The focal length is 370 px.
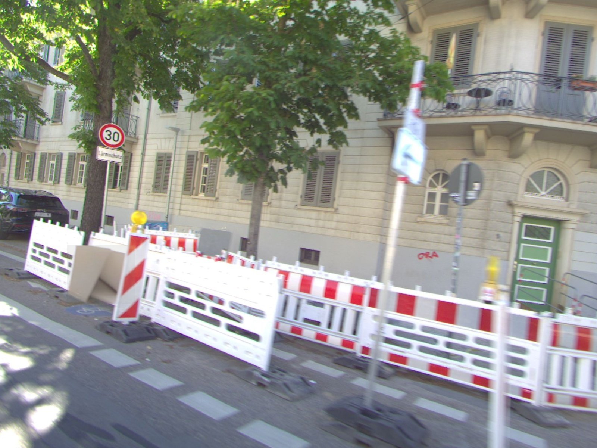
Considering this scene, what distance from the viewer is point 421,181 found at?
3.14 metres

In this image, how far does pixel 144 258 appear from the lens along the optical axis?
4.93 metres

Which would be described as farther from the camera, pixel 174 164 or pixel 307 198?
pixel 174 164

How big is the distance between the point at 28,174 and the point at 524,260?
2665 cm

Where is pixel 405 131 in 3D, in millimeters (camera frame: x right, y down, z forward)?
(798, -662, 2702)

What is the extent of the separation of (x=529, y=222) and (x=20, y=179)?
92.0ft

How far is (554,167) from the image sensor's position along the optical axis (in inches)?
345

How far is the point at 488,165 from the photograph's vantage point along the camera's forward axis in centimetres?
895

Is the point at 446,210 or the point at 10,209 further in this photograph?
the point at 10,209

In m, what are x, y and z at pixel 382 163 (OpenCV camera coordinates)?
(2.38, -1.63, 10.29)

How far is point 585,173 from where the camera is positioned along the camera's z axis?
865 cm

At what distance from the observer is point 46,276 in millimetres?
6822

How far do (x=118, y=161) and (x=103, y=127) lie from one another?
857 mm

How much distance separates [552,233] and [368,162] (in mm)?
5075

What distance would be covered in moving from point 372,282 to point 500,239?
3462 mm

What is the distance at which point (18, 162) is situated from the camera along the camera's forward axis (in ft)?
80.9

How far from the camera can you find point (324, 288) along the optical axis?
5.31 m

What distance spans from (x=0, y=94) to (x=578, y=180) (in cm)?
2283

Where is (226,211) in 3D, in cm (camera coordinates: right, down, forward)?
(-260, -41, 1367)

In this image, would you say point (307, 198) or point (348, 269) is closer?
point (348, 269)

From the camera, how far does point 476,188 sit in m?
4.84

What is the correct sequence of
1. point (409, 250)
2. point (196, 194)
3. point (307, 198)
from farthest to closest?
point (196, 194) > point (307, 198) > point (409, 250)

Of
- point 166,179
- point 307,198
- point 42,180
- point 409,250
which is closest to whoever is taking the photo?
point 409,250
